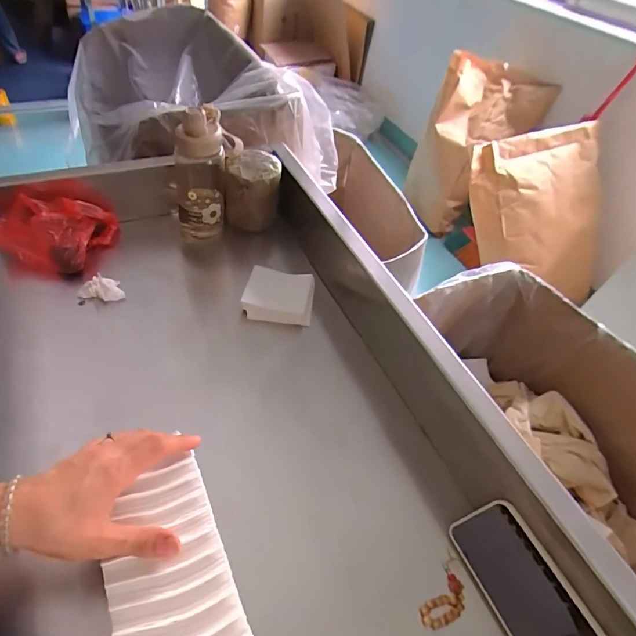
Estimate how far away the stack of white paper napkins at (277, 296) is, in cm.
67.1
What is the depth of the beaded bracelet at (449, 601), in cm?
41.8
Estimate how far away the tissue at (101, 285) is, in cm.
64.7
